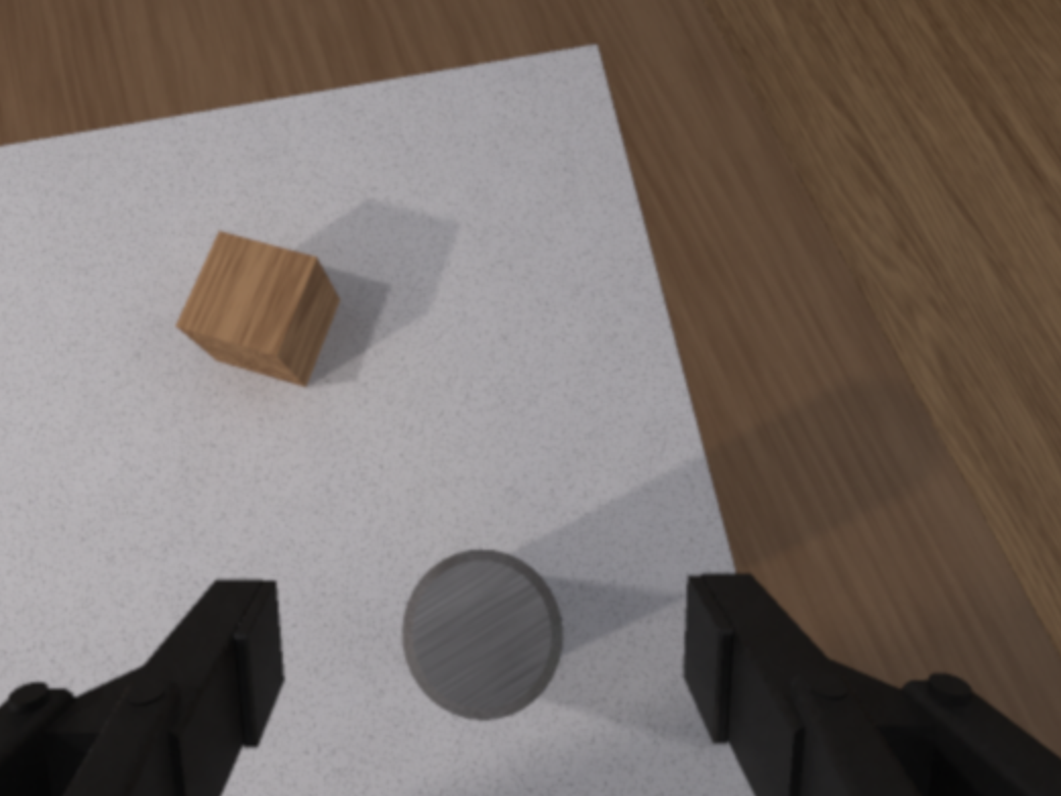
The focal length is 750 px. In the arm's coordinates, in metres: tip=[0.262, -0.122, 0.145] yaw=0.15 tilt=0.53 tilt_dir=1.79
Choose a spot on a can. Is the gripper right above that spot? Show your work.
Can: pixel (481, 634)
Going straight down, the gripper lands at: (495, 619)
Error right in the image ≈ -0.005 m
Error up in the image ≈ -0.004 m
Image right, in the arm's axes = (cos(yaw), sin(yaw)) = (cos(0.15), sin(0.15)) = (0.989, 0.149)
Image up, in the arm's axes = (-sin(yaw), cos(yaw)) = (-0.149, 0.989)
Move = error right · image right + error up · image up = -0.005 · (0.989, 0.149) + (-0.004) · (-0.149, 0.989) = (-0.004, -0.005) m
Target = tip + move = (0.262, -0.122) + (-0.004, -0.005) = (0.258, -0.127) m
Length of the move = √((-0.004)² + (-0.005)²) = 0.006 m
Lined up (within 0.02 m)? 0.006 < 0.02, so yes
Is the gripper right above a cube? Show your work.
Cube: pixel (261, 308)
Going straight down, the gripper lands at: (495, 619)
Error right in the image ≈ -0.115 m
Error up in the image ≈ 0.146 m
Image right, in the arm's axes = (cos(yaw), sin(yaw)) = (cos(0.15), sin(0.15)) = (0.989, 0.149)
Image up, in the arm's axes = (-sin(yaw), cos(yaw)) = (-0.149, 0.989)
Move = error right · image right + error up · image up = -0.115 · (0.989, 0.149) + 0.146 · (-0.149, 0.989) = (-0.135, 0.127) m
Target = tip + move = (0.262, -0.122) + (-0.135, 0.127) = (0.127, 0.005) m
Length of the move = √((-0.135)² + 0.127²) = 0.185 m
Lined up (within 0.02 m)? 0.185 ≥ 0.02, so no
